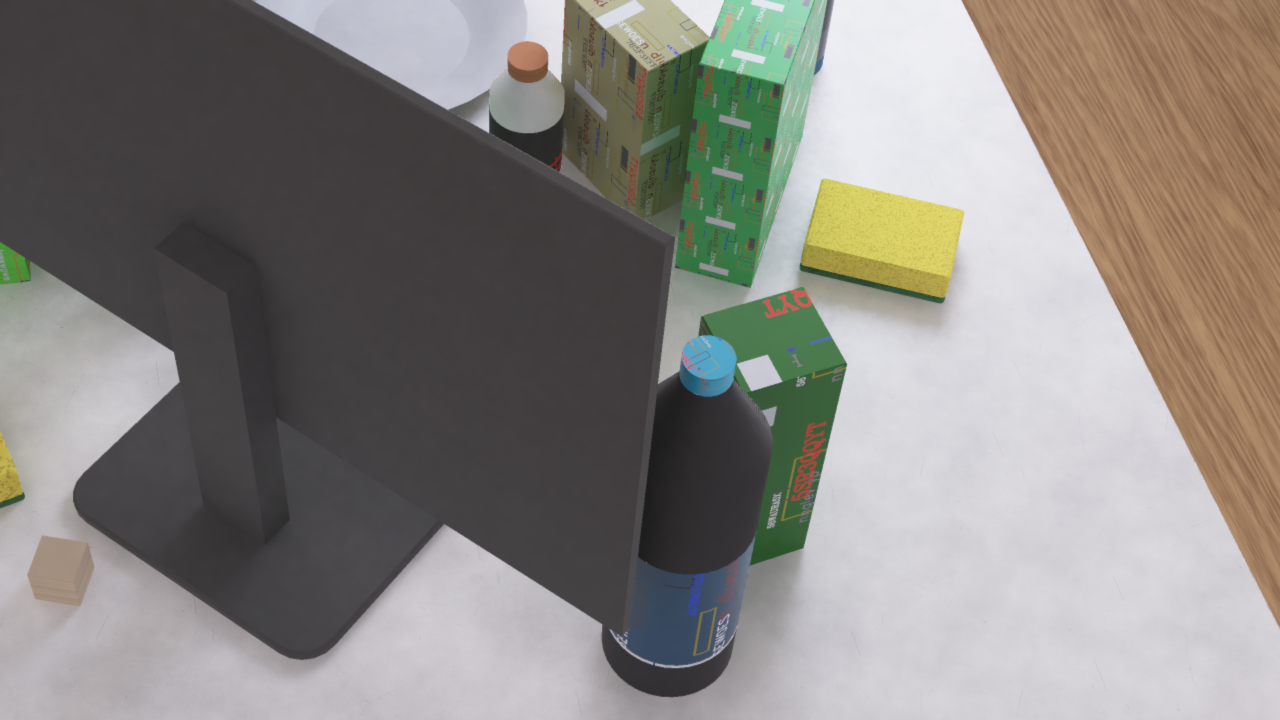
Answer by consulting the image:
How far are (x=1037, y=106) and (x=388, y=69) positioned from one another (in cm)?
148.4

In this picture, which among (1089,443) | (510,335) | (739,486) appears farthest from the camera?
(1089,443)

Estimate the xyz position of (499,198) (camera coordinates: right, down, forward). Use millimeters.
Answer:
(-68, -78, 1002)

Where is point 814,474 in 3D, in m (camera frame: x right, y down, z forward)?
(0.114, 0.075, 1.354)

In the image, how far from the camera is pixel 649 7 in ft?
4.924

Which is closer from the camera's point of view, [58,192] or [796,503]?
[58,192]

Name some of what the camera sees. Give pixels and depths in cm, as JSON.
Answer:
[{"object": "sponge", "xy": [882, 240], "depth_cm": 156.3}, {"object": "bottle", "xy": [694, 526], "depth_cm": 119.0}]

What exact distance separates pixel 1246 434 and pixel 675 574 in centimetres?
157.0

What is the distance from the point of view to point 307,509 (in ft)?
4.638

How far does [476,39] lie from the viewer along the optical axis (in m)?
1.698

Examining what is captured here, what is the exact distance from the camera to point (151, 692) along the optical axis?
4.381 feet

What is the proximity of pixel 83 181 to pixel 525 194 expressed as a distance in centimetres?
38.9

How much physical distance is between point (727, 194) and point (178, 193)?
0.445 m

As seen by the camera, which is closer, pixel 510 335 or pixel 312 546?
pixel 510 335

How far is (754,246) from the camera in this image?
1528mm

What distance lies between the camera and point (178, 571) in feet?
4.522

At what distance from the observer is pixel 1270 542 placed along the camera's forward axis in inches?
99.27

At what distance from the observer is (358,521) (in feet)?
4.627
